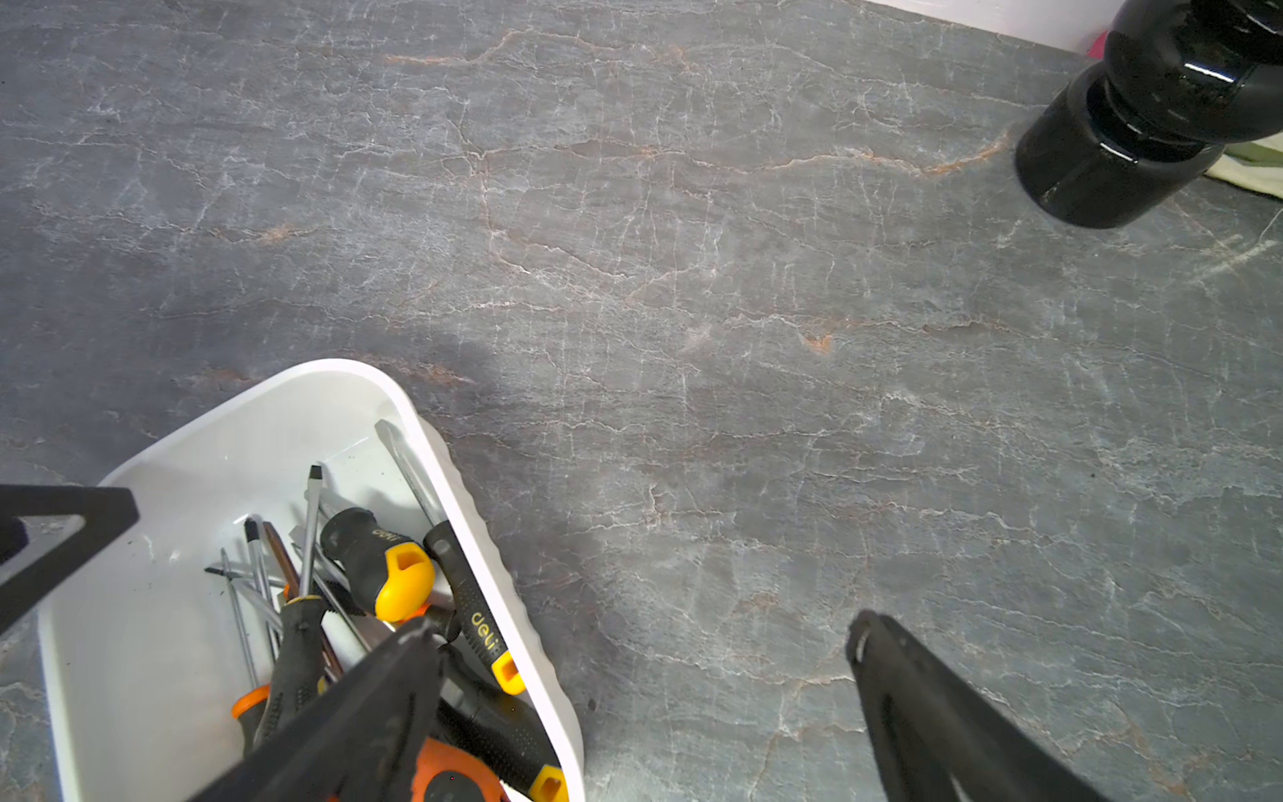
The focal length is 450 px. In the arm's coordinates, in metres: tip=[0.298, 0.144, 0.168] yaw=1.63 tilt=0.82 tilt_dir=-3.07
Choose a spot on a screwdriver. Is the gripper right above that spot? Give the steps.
Screwdriver: at (483, 636)
Spot straight below the gripper: (649, 602)
Error right in the image ≈ -0.076 m
Error up in the image ≈ -0.013 m
Image right, in the arm's axes = (cos(yaw), sin(yaw)) = (cos(1.63), sin(1.63)) = (-0.059, 0.998)
Image up, in the arm's axes = (-sin(yaw), cos(yaw)) = (-0.998, -0.059)
Move = error right × image right + error up × image up = -0.076 × (-0.059, 0.998) + (-0.013) × (-0.998, -0.059) = (0.017, -0.075) m
Goal = tip + move = (0.298, 0.144) + (0.017, -0.075) = (0.315, 0.069) m
Distance to move = √(0.017² + (-0.075)²) = 0.077 m
Lined up (within 0.02 m)? 0.077 ≥ 0.02, so no
